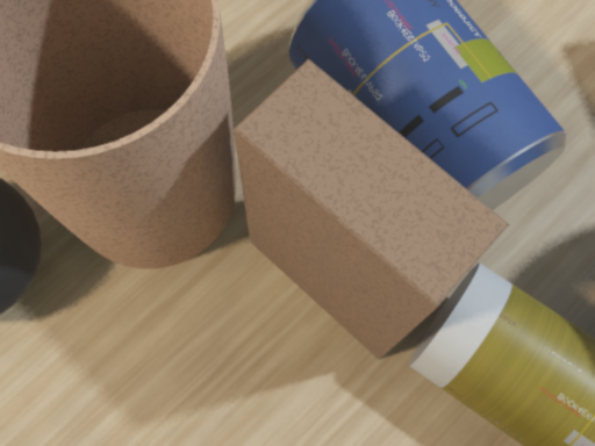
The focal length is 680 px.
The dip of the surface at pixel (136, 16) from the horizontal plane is 89 degrees.
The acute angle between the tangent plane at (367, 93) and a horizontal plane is 50 degrees.
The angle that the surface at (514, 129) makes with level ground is 7 degrees.
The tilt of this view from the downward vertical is 18 degrees.
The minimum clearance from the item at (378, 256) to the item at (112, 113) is 1.1 cm.
